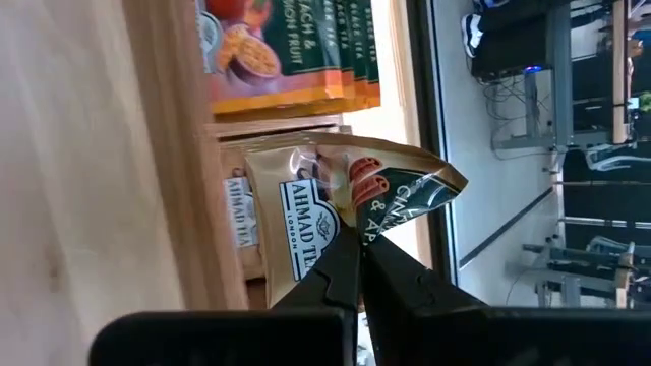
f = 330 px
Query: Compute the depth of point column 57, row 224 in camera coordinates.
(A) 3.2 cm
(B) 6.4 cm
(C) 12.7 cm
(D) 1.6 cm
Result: (C)
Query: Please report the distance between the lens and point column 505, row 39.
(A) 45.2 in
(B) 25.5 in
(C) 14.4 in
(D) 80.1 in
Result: (D)
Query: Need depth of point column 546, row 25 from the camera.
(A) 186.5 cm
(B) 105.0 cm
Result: (A)
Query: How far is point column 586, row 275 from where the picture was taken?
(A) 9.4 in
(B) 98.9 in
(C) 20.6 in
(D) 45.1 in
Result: (B)
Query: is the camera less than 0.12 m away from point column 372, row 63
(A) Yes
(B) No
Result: (B)
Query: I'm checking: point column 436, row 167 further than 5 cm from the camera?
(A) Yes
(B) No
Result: (A)
